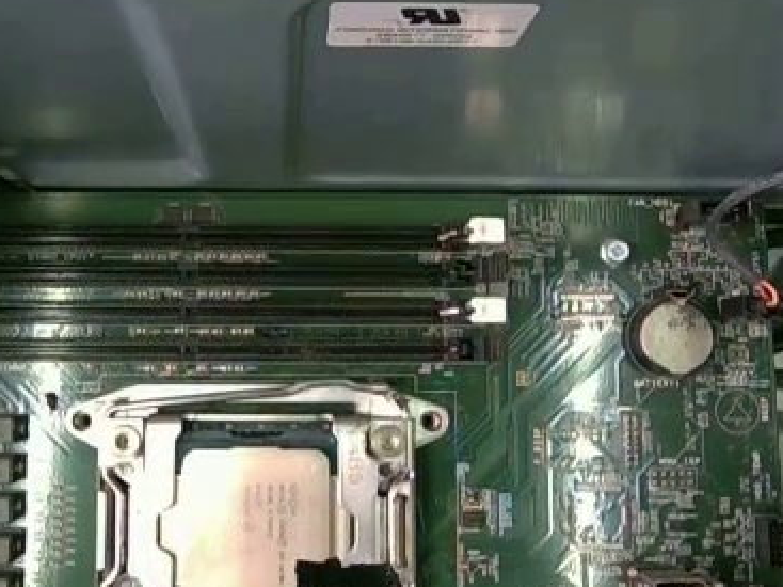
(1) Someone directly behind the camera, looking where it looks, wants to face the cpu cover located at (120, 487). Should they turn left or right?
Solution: left
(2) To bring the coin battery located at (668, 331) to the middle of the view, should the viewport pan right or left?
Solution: right
